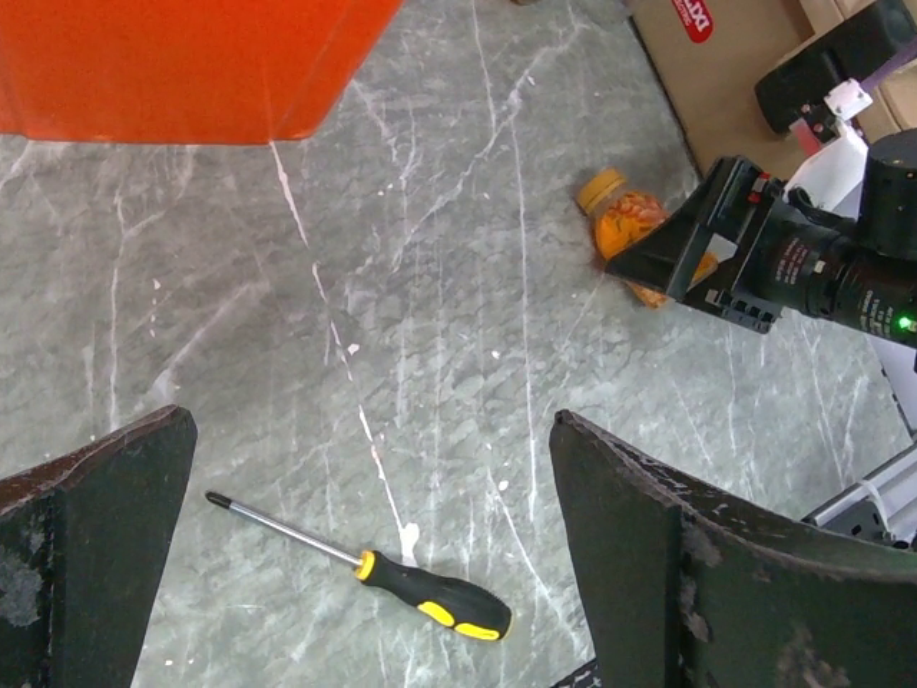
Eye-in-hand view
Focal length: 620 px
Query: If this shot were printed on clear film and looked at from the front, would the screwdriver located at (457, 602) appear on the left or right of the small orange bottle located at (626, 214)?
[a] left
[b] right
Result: a
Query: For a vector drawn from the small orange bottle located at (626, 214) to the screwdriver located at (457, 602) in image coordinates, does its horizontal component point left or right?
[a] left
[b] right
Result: a
